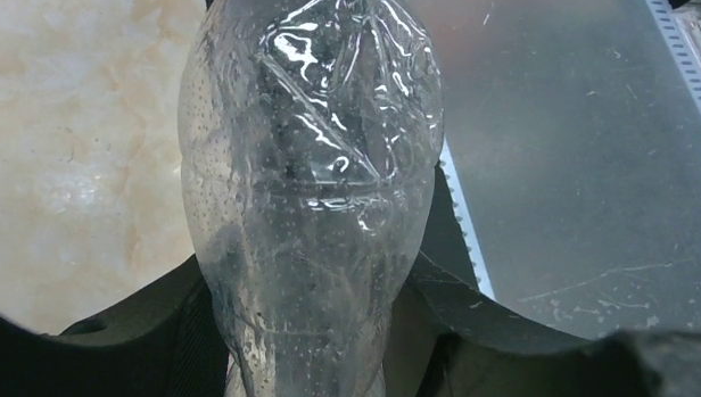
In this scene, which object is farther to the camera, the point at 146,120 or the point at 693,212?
the point at 693,212

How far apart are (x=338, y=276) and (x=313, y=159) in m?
0.021

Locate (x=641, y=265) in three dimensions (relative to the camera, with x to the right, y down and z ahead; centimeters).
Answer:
(23.9, 5.5, 43.0)

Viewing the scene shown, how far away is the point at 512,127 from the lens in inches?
16.50

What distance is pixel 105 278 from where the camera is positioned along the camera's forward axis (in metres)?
0.255

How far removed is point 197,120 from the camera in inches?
3.47

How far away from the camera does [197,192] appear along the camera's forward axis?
0.298 ft

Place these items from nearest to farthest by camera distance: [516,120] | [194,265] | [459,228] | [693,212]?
[194,265] → [459,228] → [516,120] → [693,212]

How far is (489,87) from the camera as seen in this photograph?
0.423 m

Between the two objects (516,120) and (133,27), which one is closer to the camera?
(133,27)

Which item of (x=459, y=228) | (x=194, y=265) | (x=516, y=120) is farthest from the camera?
(x=516, y=120)

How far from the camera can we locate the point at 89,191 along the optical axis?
264mm

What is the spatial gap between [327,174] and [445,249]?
277 mm

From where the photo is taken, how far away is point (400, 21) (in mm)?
92

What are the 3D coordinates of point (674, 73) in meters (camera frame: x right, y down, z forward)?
(0.350, -0.137, 0.554)

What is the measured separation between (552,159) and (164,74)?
31.7cm

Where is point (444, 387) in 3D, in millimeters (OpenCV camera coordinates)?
(15, 30, 82)

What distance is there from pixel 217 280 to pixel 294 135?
0.034 m

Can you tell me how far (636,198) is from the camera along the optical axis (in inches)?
18.00

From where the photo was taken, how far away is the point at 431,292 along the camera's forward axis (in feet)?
0.319

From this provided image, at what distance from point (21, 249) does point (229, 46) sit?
0.734 feet

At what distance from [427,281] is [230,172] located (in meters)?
0.047
